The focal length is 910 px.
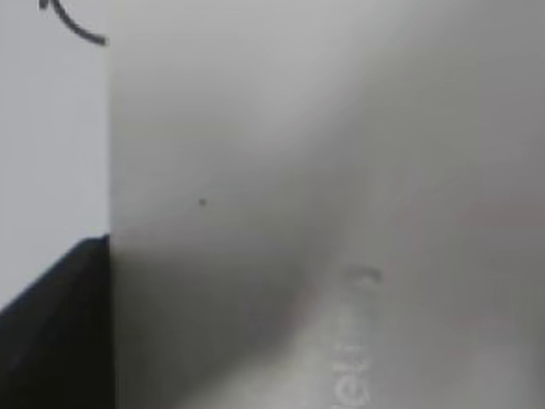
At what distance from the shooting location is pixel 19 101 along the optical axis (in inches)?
9.01

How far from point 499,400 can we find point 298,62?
45 millimetres

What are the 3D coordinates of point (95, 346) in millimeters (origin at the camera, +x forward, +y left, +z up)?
(106, 19, -15)

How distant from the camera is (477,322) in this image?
0.103 meters

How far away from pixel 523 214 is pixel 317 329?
27 millimetres

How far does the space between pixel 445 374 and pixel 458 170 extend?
0.024 m

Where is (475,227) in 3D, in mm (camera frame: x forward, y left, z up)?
(99, -22, -3)

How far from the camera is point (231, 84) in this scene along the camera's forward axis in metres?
0.098

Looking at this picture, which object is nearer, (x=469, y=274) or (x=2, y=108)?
(x=469, y=274)

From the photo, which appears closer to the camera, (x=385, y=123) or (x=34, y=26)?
(x=385, y=123)

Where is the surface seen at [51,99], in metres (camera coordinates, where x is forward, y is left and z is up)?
(0.227, 0.053, 0.026)

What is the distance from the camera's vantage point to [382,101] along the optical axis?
96 mm

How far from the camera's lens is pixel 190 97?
100mm

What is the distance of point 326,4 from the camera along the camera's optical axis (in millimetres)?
94

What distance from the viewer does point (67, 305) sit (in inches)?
3.94

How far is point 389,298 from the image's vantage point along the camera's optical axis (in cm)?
10.3

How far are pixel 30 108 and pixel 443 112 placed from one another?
15.5cm

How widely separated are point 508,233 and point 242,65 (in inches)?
1.34

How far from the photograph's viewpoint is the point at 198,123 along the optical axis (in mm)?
100

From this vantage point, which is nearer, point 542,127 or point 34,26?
point 542,127

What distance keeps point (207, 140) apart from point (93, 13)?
12.8 centimetres
